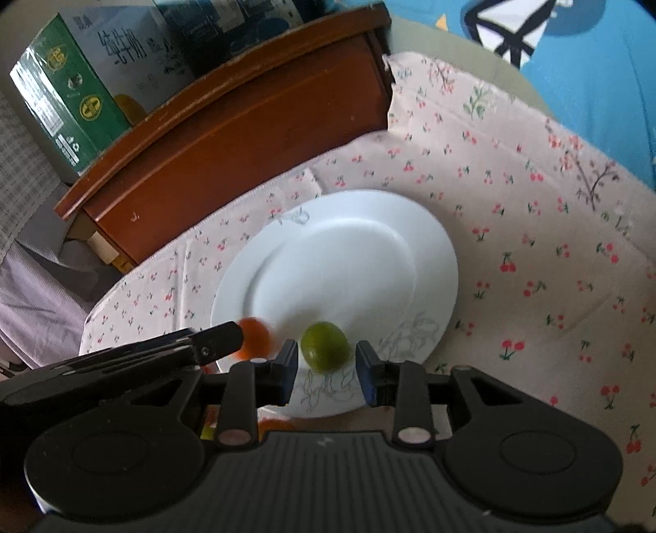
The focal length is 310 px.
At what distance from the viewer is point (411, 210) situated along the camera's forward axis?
0.787 feet

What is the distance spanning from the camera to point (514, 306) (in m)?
0.170

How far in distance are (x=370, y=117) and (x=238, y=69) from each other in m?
0.174

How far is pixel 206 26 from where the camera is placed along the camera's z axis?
37.8 cm

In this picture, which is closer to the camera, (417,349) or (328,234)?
(417,349)

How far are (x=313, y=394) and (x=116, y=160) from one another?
13.14 inches

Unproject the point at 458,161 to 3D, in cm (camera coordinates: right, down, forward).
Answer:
(13.1, -11.1, 26.2)

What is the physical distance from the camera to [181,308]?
1.003 feet

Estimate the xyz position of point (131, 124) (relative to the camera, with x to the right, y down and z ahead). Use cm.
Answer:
(-21.9, -17.1, 26.3)

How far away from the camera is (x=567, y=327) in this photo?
0.143m

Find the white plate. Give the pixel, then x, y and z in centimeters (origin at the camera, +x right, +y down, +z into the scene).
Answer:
[349,246], at (2.1, -2.5, 25.7)

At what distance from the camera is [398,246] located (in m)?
0.235

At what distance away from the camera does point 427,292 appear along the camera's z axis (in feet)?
0.637

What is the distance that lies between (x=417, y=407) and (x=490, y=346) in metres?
0.124

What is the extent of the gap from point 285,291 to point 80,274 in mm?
520

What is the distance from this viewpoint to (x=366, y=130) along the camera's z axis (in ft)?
1.179

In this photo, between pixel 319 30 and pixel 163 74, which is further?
pixel 163 74

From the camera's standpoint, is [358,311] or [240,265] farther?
[240,265]

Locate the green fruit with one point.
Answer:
[326, 347]
